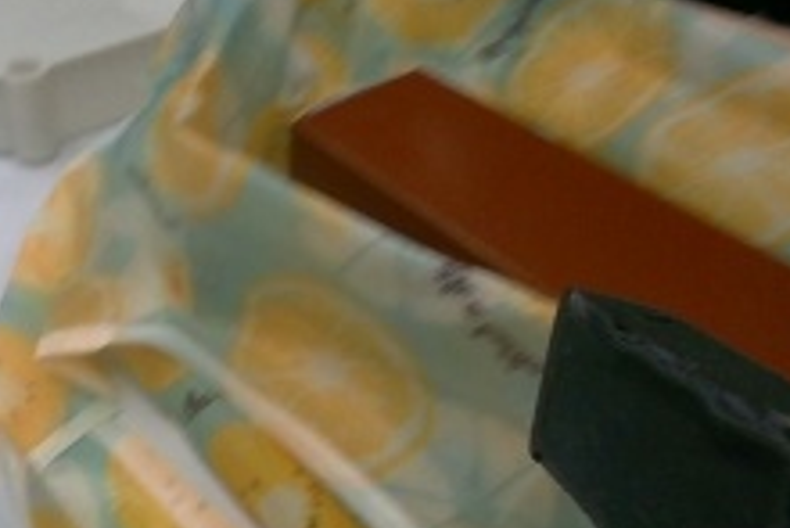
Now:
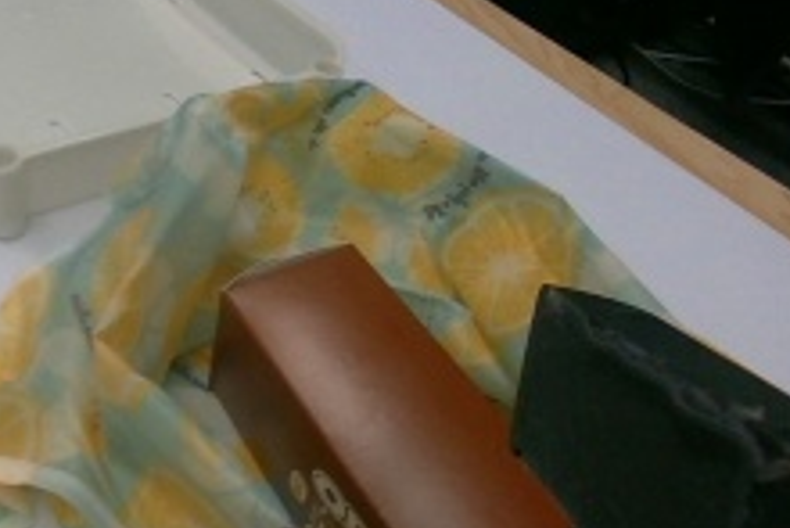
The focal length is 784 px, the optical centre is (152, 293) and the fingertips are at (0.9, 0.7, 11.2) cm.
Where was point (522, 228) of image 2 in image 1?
[597, 32]
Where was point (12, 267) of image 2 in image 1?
[49, 178]
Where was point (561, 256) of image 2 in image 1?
[650, 42]
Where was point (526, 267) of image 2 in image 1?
[609, 70]
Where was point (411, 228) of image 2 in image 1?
[469, 77]
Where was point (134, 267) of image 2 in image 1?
[201, 69]
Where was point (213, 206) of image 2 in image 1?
[269, 28]
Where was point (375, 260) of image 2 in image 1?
[445, 84]
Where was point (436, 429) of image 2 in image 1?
[566, 201]
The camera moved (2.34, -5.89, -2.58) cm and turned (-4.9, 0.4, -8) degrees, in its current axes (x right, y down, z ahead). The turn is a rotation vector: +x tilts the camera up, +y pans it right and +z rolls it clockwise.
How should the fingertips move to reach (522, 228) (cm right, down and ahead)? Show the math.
Same point in image 1: (597, 32)
Lens distortion: small
Corrected for the turn = (597, 32) rotated by (4.9, -0.4, 8) degrees = (640, 23)
Disparity in y = 23 - 228 = -205 px
Pixels from centre = 23 - 293 = -270 px
Depth = (focal length * move down - pixels from centre * move ahead) / disparity = (784 * (-5.89) - (-270) * (-2.58)) / (-205) = (-4617.76 - 696.6) / (-205) = -5314.36 / (-205) = 25.9 cm
Right of the camera = (x - centre x) * depth / focal length = (522 - 152) * 25.9 / 784 = 12.2 cm
Down from the camera = (y - centre y) * depth / focal length = (228 - 293) * 25.9 / 784 = -2.1 cm
Offset = (right, down, depth) - fingertips = (12.2, -2.1, 25.9) - (0.9, 0.7, 11.2) = (11.3, -2.8, 14.7) cm
Would closing now pinch that exact spot? no
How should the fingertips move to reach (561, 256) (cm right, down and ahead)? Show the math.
Same point in image 1: (650, 42)
Lens distortion: small
Corrected for the turn = (650, 42) rotated by (4.9, -0.4, 8) degrees = (692, 42)
Disparity in y = 42 - 256 = -214 px
Pixels from centre = 42 - 293 = -251 px
Depth = (focal length * move down - pixels from centre * move ahead) / disparity = (784 * (-5.89) - (-251) * (-2.58)) / (-214) = (-4617.76 - 647.58) / (-214) = -5265.34 / (-214) = 24.6 cm
Right of the camera = (x - centre x) * depth / focal length = (561 - 152) * 24.6 / 784 = 12.8 cm
Down from the camera = (y - centre y) * depth / focal length = (256 - 293) * 24.6 / 784 = -1.2 cm
Offset = (right, down, depth) - fingertips = (12.8, -1.2, 24.6) - (0.9, 0.7, 11.2) = (11.9, -1.9, 13.4) cm
Would closing now pinch that exact spot? no
